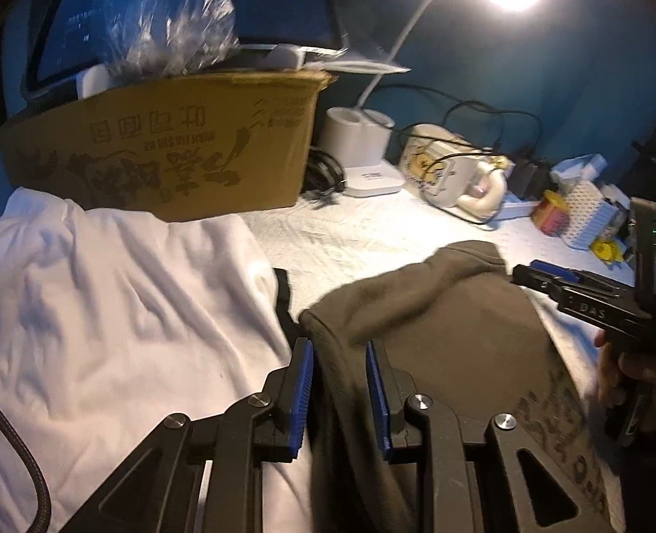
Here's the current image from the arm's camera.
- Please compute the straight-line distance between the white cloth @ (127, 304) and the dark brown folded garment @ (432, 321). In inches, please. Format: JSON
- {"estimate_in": 6.6}
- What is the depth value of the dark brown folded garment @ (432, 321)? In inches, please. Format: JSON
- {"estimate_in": 6.1}
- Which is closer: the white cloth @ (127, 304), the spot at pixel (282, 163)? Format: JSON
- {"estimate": "white cloth @ (127, 304)"}
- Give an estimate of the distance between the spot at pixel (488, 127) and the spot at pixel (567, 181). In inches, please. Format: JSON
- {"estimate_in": 7.5}
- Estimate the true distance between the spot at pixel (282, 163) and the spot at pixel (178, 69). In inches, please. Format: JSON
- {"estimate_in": 4.0}
